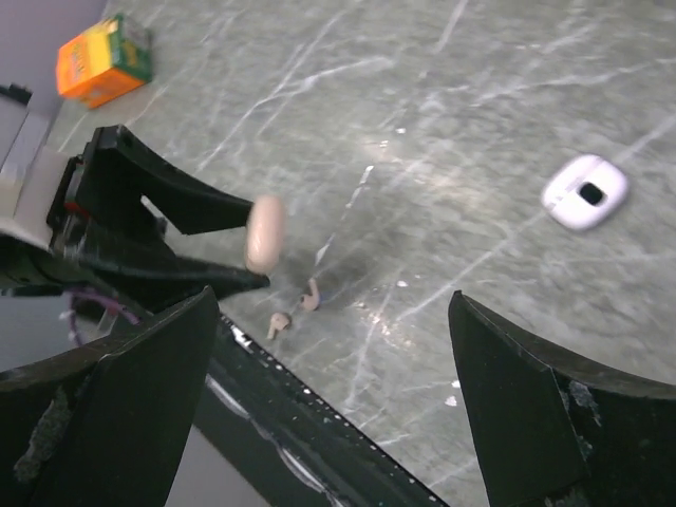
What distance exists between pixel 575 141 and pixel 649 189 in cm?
6.4

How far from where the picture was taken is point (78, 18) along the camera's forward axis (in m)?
0.609

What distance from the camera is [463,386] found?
13.1cm

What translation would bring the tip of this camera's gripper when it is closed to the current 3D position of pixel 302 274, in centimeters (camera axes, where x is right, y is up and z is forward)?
(-3.8, -0.4, 26.6)

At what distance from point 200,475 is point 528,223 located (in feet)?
1.356

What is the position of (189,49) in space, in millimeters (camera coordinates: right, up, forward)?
(-196, 253, 516)

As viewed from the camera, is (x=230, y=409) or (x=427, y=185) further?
(x=230, y=409)

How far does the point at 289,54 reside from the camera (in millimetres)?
450

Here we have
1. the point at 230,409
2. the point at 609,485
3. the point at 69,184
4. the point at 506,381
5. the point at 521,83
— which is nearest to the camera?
the point at 609,485

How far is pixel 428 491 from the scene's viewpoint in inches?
13.53

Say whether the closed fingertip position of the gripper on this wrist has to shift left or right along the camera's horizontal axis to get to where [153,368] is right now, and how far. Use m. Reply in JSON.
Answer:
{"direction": "left", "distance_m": 0.042}

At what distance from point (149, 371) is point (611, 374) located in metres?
0.101

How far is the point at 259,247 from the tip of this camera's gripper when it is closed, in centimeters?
13.7

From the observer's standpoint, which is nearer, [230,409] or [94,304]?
[230,409]

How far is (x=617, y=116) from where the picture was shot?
1.035 ft

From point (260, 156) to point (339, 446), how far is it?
0.996 ft

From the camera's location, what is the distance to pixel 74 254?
0.730 ft

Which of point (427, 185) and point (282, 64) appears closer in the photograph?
point (427, 185)

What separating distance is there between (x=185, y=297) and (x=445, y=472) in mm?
251

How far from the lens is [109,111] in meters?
0.569

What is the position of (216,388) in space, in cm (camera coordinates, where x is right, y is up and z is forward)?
(-13.8, -14.5, 44.0)

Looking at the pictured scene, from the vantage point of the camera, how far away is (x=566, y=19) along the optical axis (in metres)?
0.338

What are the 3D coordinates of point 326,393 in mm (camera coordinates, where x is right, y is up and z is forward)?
(-18, -134, 391)

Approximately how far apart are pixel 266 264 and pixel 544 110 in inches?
10.07

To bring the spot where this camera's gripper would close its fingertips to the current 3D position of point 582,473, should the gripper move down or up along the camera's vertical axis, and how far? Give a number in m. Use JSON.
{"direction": "down", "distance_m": 0.017}

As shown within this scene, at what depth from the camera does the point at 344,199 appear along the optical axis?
1.327 feet

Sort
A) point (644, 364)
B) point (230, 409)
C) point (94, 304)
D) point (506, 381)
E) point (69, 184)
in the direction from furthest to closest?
point (94, 304) → point (230, 409) → point (644, 364) → point (69, 184) → point (506, 381)
